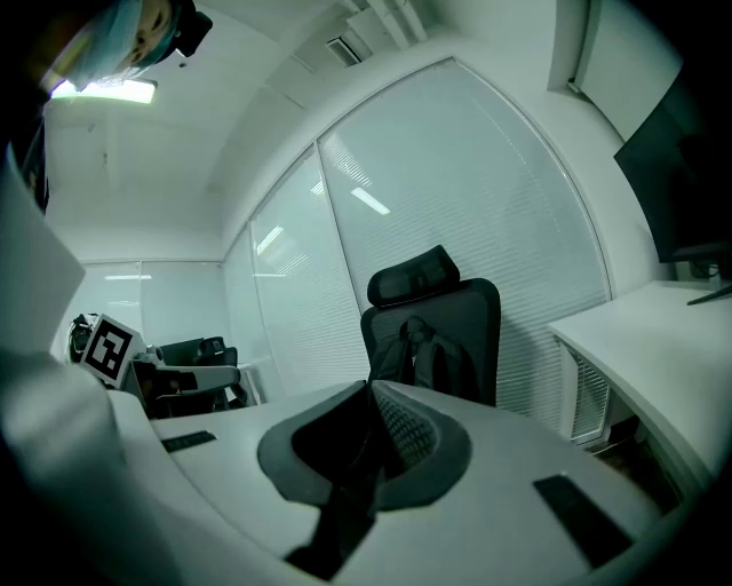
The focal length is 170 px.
Input: does the camera sit more than 90 cm from the bag at [435, 357]
1. Yes
2. No
Output: 2.
Input: Depth reading at the point at [375, 211]?
1. 46 cm
2. 89 cm
Output: 2.
Input: Work out how far the point at [327, 187] is from the camera's viewpoint.
1. 22 cm
2. 64 cm
3. 107 cm
4. 38 cm
Output: 3.
Input: Kindly provide the distance between the bag at [435, 357] and the point at [384, 353].
1. 18 cm
2. 32 cm
3. 10 cm
Output: 1.
Input: Say how far the point at [281, 305] is from the point at [515, 363].
1. 84 cm
2. 161 cm
3. 307 cm
Output: 2.
Input: Distance of the point at [375, 211] relative to the point at [329, 335]?
1. 82 cm
2. 179 cm
Output: 1.
Input: Report the depth value at the point at [515, 363].
1. 56 cm
2. 29 cm
Output: 1.
